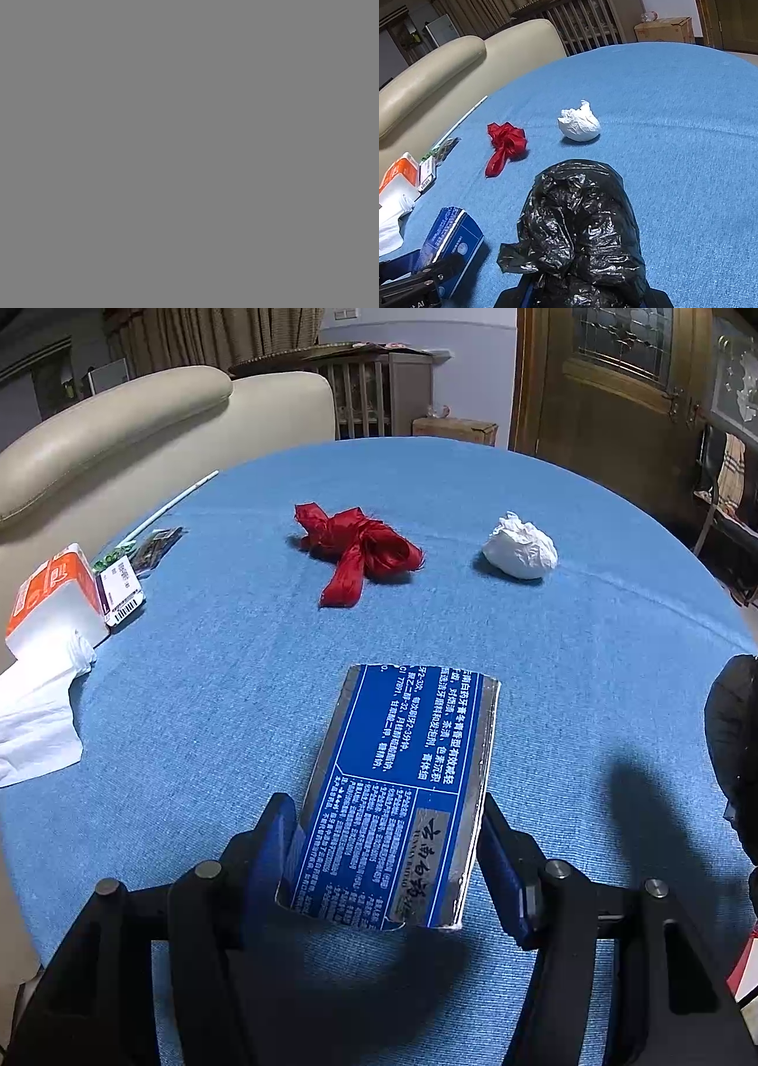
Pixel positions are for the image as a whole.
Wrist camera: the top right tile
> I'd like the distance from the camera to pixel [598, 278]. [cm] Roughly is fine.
approximately 9cm
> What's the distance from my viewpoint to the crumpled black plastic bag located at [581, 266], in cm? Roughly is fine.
approximately 9cm
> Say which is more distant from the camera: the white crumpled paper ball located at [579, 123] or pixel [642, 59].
pixel [642, 59]
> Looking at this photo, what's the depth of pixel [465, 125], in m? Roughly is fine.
approximately 0.64m
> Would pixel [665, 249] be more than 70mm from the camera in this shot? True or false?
true
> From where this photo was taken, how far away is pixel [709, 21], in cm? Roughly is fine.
approximately 184cm
